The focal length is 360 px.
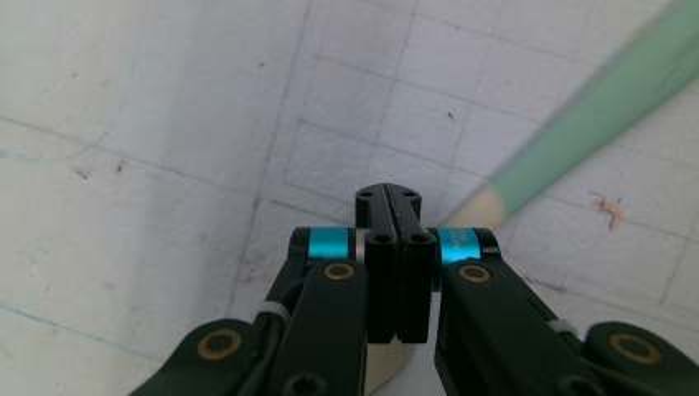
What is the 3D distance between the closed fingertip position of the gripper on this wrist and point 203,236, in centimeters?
5.8

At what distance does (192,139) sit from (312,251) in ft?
0.21

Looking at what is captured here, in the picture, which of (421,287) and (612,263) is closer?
(421,287)

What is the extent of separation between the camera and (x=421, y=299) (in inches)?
2.95

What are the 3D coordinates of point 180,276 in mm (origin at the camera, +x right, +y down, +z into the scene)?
(-56, 26, 119)

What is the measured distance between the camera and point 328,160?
11.0cm

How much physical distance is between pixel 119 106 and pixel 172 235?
4.5 centimetres

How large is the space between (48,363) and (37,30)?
114 mm

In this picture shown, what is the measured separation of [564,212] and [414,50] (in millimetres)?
65

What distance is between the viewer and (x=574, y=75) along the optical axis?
10.2cm

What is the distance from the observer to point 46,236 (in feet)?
0.40

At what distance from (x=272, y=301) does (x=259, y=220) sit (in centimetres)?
5.2

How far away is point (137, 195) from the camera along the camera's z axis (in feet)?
0.38

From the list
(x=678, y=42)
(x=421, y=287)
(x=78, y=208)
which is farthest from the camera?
(x=78, y=208)

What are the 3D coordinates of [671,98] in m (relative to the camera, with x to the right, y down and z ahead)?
(0.091, -0.028, 0.100)

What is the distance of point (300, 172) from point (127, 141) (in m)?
0.06

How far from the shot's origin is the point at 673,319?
0.11 metres

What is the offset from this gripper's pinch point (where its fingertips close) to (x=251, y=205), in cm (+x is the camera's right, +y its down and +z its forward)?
(-4.1, -0.5, 0.1)

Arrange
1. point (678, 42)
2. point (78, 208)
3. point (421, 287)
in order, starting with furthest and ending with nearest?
1. point (78, 208)
2. point (678, 42)
3. point (421, 287)

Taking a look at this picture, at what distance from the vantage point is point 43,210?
12.1 cm

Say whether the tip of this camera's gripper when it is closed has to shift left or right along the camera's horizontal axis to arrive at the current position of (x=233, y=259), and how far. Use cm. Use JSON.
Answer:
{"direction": "left", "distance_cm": 4.8}

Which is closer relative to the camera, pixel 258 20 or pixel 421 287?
pixel 421 287

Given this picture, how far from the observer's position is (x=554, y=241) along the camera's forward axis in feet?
0.35

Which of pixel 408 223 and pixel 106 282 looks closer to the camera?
pixel 408 223

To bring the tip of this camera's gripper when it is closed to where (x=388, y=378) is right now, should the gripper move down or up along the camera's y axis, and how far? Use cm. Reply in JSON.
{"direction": "down", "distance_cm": 4.5}

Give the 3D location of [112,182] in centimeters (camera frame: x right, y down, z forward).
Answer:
(-7.8, -0.5, 11.8)

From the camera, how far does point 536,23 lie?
10.1 cm
